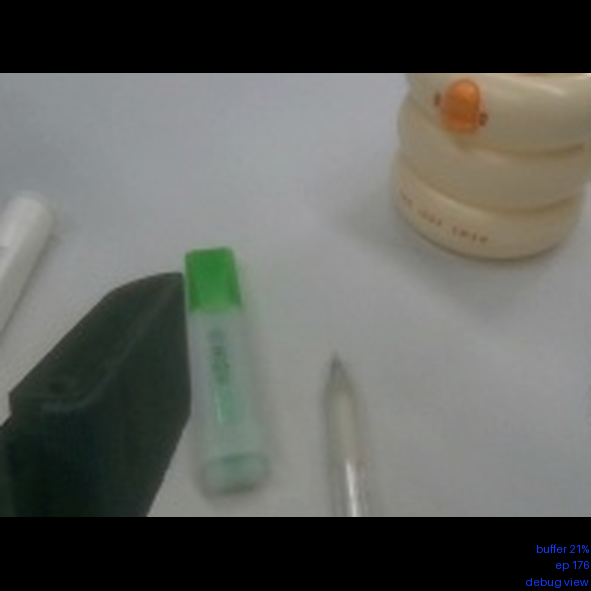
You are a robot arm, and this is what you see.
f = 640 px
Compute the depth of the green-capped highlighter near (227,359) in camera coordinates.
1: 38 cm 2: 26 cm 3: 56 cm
2
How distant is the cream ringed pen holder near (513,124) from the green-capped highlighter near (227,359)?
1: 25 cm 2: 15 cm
2
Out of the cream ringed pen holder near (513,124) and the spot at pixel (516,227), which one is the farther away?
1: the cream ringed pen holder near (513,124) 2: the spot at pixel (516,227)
2
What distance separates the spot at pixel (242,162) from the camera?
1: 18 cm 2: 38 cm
2
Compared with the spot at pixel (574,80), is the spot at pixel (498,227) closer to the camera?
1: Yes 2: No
2
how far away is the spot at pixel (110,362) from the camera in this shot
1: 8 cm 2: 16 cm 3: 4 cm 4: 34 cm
1
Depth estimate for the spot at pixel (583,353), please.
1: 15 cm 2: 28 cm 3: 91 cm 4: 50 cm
2
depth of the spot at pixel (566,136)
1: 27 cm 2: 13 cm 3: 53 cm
1
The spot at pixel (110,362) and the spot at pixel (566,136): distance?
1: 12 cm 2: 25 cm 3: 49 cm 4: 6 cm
2
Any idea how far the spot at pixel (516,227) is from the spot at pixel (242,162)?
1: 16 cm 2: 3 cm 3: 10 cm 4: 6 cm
1
